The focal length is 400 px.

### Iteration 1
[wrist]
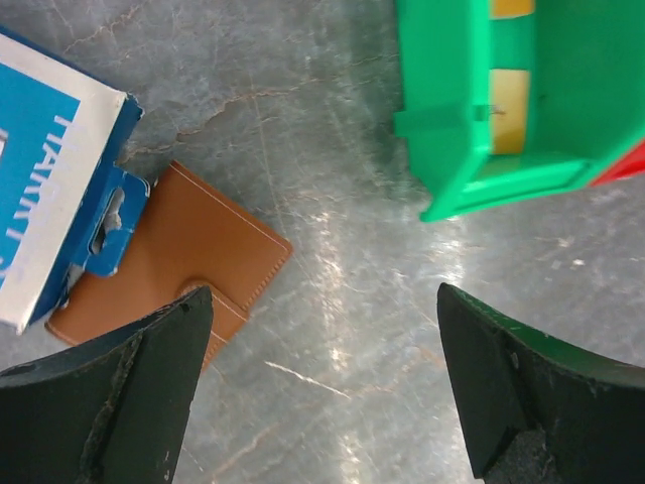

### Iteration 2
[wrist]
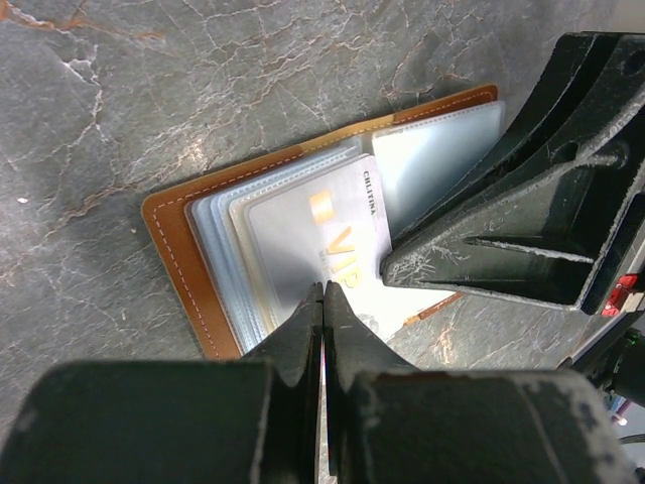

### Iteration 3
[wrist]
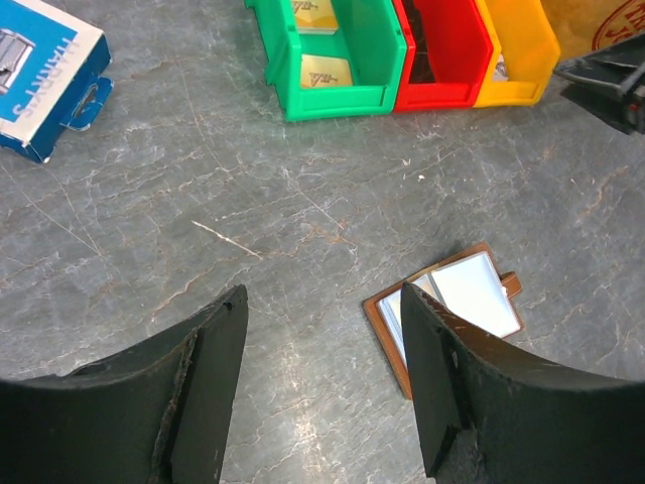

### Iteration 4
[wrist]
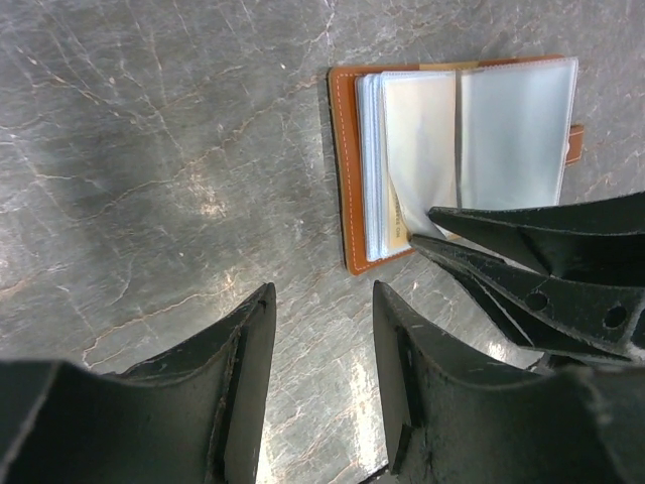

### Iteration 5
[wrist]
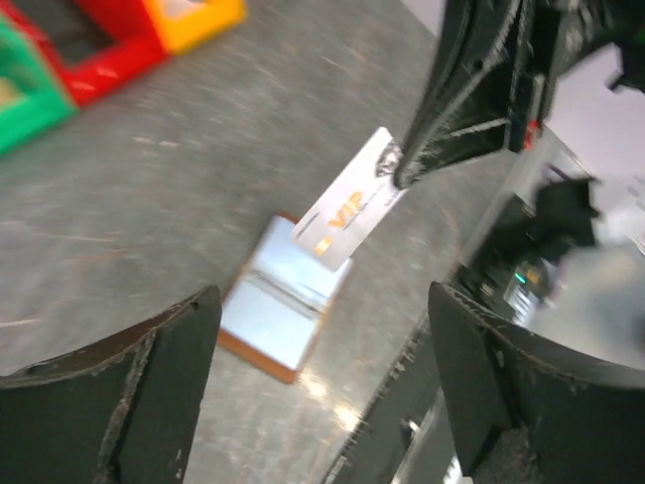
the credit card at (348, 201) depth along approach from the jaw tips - 8.9 centimeters
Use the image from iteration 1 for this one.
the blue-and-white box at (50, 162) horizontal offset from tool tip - left by 11.4 centimeters
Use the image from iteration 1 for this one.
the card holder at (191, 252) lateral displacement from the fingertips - left by 6.8 centimeters
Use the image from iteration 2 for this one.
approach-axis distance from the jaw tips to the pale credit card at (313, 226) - 1.5 centimeters
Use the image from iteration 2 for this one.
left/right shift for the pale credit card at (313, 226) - left by 0.3 centimeters
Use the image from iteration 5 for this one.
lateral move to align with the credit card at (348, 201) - right by 1.4 centimeters
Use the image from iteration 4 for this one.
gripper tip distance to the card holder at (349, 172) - 7.4 centimeters
